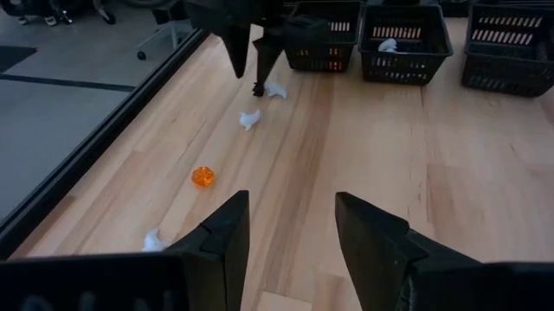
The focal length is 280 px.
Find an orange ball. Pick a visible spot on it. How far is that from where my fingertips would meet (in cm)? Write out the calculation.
Where the fingertips would meet: pixel (304, 207), depth: about 11.0 cm
Orange ball: pixel (202, 174), depth: about 30.5 cm
Forward = object depth - fingertip depth = 30.5 - 11.0 = 19.5 cm
Right of the fingertips: about -9.3 cm
Down from the fingertips: about -0.2 cm
Distance = sqrt(forward^2 + right^2 + down^2) = sqrt(19.5^2 + (-9.3)^2 + (-0.2)^2) = 21.6 cm
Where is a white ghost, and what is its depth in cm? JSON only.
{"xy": [248, 119], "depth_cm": 35.9}
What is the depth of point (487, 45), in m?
0.422
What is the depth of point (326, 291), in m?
0.222
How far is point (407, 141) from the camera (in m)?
0.319
